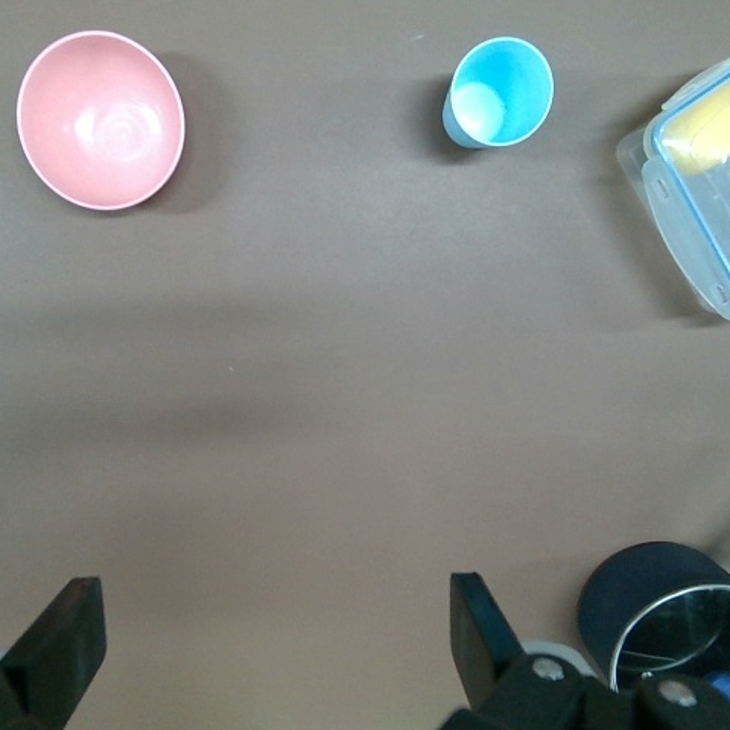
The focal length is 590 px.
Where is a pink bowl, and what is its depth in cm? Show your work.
Pixel: (99, 107)
Endpoints: (28, 156), (174, 83)
Size in pixels = sqrt((174 - 28)**2 + (156 - 83)**2) = 163 px
Physical size ~ 13.2 cm
Depth = focal length * physical size / size in pixels = 590 * 13.2 / 163 = 47.8 cm
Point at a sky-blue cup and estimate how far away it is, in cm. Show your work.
Pixel: (502, 87)
Endpoints: (498, 38), (498, 146)
Size in pixels = 146 - 38 = 108 px
Physical size ~ 8.3 cm
Depth = focal length * physical size / size in pixels = 590 * 8.3 / 108 = 45.3 cm
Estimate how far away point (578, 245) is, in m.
0.535
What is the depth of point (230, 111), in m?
0.512
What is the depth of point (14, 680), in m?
0.111
